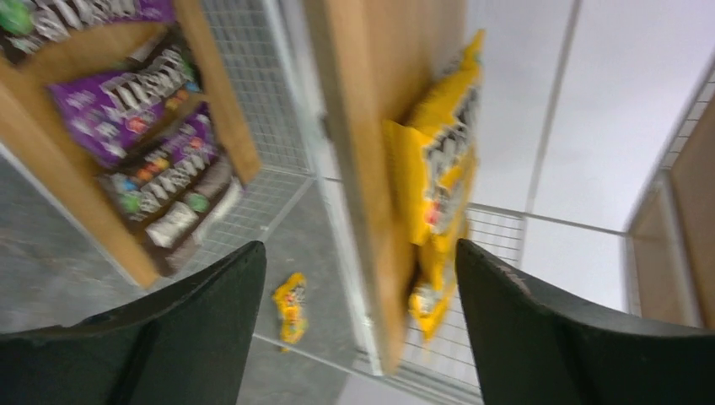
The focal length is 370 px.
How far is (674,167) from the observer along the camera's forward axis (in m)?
0.25

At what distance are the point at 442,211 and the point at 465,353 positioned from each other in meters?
0.76

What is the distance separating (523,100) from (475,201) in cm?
17.1

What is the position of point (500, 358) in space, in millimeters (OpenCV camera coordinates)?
(38, 43, 101)

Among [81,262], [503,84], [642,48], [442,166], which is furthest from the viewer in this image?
[503,84]

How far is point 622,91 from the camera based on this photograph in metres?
0.39

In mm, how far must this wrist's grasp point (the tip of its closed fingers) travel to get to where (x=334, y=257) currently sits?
586

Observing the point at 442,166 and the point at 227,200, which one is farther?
the point at 227,200

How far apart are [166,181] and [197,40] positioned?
0.13m

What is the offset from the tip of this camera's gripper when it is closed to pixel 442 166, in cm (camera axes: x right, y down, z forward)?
(3.9, -3.6, 2.0)

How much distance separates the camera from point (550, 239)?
0.56m

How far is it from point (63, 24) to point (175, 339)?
0.788 feet

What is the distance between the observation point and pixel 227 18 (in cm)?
37.3

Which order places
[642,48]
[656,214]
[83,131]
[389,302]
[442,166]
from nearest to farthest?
[442,166] → [389,302] → [83,131] → [656,214] → [642,48]

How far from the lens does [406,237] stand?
0.664 ft

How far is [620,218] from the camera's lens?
19.33 inches

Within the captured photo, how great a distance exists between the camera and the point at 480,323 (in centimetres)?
11.7

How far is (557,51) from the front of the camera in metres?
0.39

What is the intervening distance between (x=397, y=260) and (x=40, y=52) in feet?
0.84

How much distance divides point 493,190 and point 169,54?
0.44 meters

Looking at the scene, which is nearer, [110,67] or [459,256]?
[459,256]

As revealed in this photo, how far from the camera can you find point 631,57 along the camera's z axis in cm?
37.2

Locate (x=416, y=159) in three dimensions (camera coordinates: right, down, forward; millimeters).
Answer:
(22, -18, 151)

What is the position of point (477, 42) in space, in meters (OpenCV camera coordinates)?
(0.064, -0.091, 0.204)

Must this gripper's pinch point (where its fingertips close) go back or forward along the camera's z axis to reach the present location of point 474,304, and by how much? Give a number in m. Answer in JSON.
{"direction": "back", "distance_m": 0.027}

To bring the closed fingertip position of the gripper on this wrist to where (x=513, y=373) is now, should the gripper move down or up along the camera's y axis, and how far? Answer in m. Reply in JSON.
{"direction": "down", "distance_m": 0.024}

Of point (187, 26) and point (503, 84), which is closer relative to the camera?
point (187, 26)
